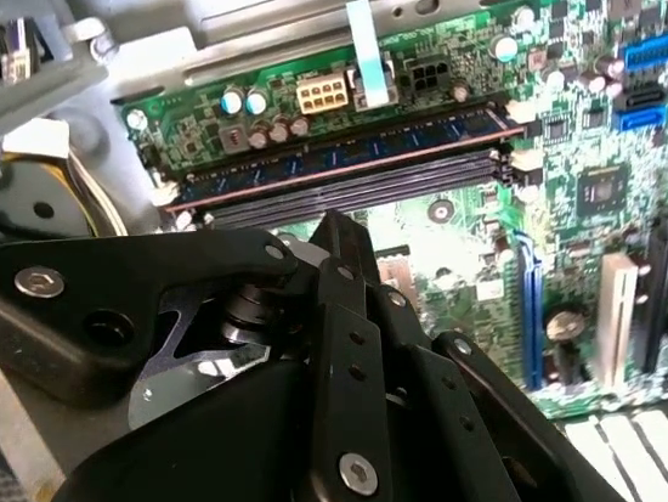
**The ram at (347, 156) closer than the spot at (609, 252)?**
yes

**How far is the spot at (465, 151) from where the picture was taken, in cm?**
20.6 cm

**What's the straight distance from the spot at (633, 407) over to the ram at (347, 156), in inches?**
10.1 in

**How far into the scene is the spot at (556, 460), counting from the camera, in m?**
0.089 m

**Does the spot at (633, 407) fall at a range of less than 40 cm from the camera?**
yes

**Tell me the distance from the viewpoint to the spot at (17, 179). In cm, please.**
22.6 cm

